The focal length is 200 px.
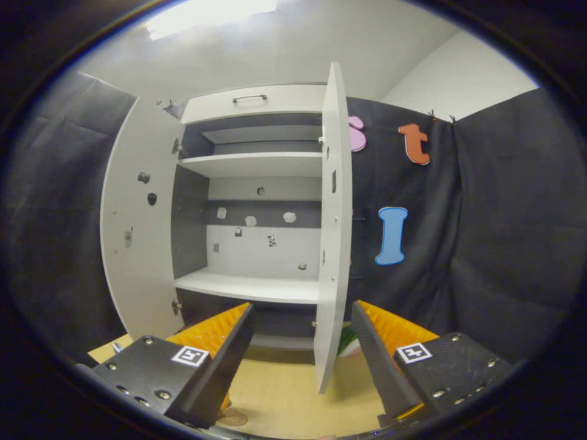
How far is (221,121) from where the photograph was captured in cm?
55.0

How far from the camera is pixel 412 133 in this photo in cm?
81.2

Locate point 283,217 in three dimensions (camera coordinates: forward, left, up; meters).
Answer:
(0.796, 0.041, 0.010)

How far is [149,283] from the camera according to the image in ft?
1.347

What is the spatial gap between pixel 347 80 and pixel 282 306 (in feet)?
8.613

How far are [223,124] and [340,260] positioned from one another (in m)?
0.635

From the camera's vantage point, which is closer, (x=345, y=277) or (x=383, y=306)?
(x=345, y=277)

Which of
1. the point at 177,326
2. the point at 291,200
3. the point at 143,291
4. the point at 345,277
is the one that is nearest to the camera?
the point at 345,277

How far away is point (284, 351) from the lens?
539 millimetres

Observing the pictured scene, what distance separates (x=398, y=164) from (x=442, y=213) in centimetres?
36.9

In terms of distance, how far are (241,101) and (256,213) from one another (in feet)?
1.643

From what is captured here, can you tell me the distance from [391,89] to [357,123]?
68.14 inches

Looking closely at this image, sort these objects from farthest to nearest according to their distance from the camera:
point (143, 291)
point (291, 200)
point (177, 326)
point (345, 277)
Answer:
point (291, 200)
point (177, 326)
point (143, 291)
point (345, 277)

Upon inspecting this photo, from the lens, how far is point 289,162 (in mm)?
590

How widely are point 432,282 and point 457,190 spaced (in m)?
0.597

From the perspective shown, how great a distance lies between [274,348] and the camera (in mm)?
542

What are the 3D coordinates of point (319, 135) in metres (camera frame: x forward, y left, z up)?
(0.716, -0.101, 0.384)

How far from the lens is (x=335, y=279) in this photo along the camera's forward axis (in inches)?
10.56

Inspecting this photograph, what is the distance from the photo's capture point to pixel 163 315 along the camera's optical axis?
44.2 cm

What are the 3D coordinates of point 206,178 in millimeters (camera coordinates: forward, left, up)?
(766, 375, 205)

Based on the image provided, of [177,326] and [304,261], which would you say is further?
[304,261]

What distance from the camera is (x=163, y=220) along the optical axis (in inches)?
19.51

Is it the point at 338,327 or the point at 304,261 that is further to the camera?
the point at 304,261
